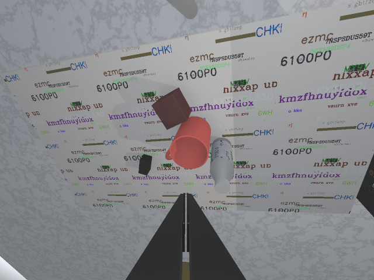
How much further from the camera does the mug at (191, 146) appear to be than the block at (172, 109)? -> 97 millimeters
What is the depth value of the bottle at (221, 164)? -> 361 millimeters
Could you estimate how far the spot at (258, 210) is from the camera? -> 568 millimeters
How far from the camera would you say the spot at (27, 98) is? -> 508 millimeters
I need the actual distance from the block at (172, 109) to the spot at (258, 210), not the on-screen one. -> 450 millimeters
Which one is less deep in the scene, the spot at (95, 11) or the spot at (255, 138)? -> the spot at (255, 138)
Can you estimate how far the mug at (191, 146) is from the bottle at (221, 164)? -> 131 millimeters
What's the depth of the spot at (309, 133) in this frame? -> 420 millimeters
